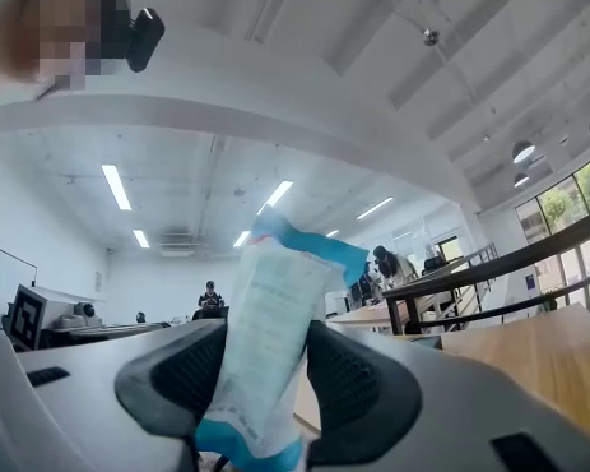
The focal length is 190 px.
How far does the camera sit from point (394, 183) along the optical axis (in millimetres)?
5454

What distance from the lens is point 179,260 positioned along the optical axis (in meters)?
5.776

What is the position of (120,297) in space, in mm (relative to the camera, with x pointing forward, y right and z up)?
(4430, -5308, -2003)

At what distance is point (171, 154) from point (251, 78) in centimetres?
221.0

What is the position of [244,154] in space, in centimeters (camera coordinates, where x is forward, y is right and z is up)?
(332.3, -92.8, 151.1)

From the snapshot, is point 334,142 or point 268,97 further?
point 334,142

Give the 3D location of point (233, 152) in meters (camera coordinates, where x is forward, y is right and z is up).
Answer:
(3.181, -1.082, 1.512)

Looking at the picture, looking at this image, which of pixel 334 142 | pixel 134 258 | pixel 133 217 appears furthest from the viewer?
pixel 134 258

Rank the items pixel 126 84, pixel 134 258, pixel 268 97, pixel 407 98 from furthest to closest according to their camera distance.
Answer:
pixel 134 258
pixel 407 98
pixel 268 97
pixel 126 84

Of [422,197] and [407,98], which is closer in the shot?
[407,98]

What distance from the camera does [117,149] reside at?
2.112 meters

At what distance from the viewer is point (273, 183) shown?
4.431 m

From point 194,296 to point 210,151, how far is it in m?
4.832

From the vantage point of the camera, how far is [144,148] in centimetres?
232.5

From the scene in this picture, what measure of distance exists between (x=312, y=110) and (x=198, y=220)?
4.436 m

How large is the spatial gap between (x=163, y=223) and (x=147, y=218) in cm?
51.8

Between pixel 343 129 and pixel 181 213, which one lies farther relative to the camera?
pixel 181 213

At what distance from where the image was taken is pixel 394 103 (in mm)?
2942

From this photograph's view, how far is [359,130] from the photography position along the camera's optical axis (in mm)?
1788

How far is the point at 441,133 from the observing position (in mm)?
3629

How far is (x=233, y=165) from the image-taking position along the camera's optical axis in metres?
3.498

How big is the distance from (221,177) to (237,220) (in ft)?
6.278

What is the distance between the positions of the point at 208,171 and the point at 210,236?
10.472ft
